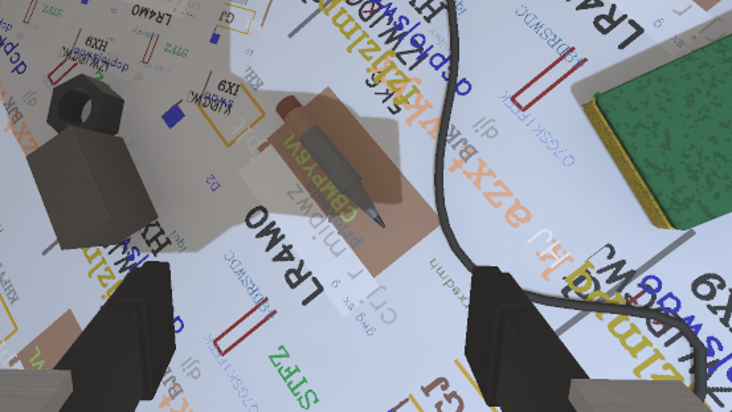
Pointing the TCP at the nut means moving it in the image up.
Lining my fingers up with the nut takes a sideways move of 162 mm left.
Aiming the end effector at the point at [269, 315] requires, in the camera image, a move down.
From the hand's current position, the block near [90, 188] is to the left.
The vertical component of the marker's offset from the gripper axis, in the wrist image, is 4 mm up.
Ignoring sideways offset, the nut is ahead of the fingertips along the approach axis by 193 mm.
